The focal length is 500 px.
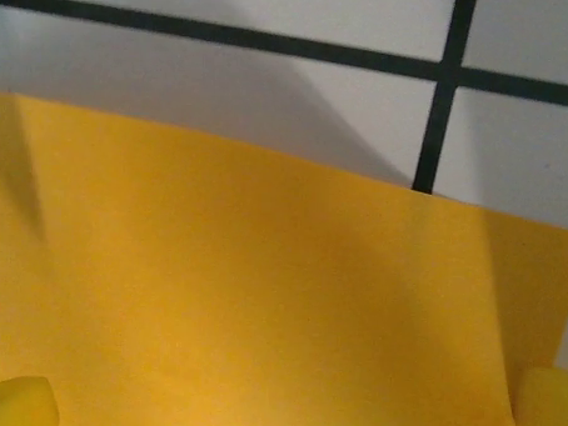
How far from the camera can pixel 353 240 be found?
0.097 meters

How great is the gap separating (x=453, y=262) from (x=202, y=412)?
0.060 m

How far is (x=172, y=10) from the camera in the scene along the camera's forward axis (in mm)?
100

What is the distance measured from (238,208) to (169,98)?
27 mm

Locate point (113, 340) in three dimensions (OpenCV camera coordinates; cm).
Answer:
(-3.7, 2.7, 10.4)

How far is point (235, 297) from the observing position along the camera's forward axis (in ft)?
0.330

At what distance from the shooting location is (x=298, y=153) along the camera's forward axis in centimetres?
9.8

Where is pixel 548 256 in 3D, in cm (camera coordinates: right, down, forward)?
(4.9, 0.8, 9.3)

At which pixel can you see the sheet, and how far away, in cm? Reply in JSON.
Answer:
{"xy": [247, 350], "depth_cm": 10.1}

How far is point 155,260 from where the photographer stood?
4.03 inches

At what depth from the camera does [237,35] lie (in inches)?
3.90

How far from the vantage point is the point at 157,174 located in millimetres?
102

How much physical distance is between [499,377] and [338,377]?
0.101 feet

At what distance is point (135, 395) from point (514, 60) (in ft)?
0.332

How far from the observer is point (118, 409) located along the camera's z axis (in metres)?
0.105
